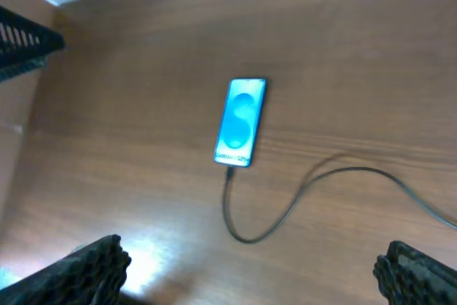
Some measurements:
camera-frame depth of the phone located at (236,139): 48.4 cm
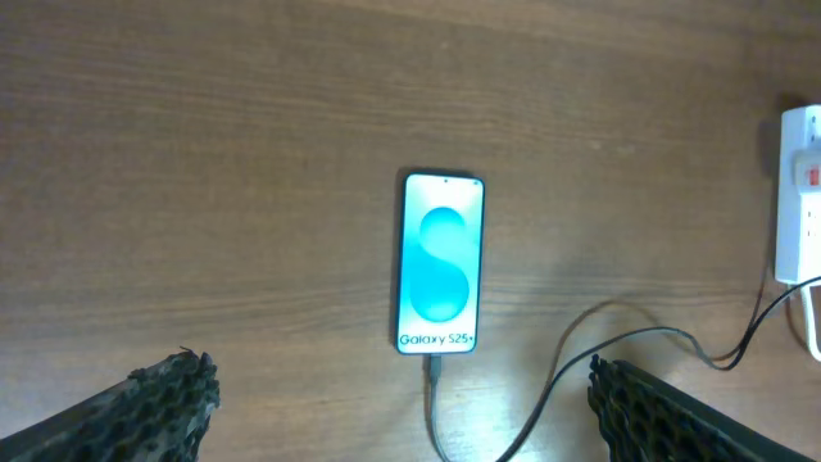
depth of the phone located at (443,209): 36.9 cm
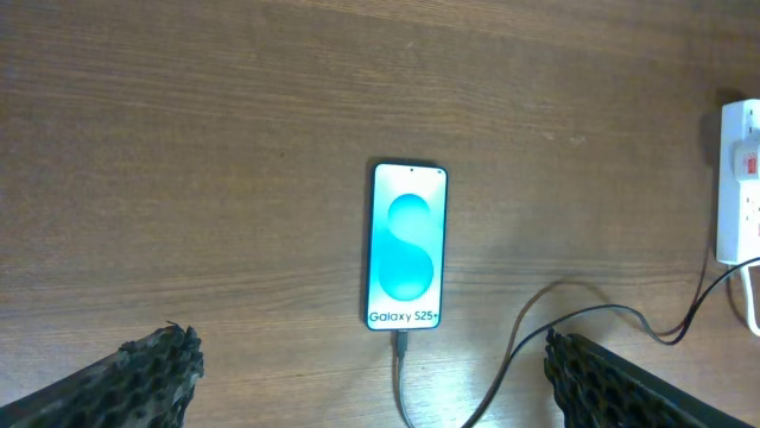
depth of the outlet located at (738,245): 47.8 cm
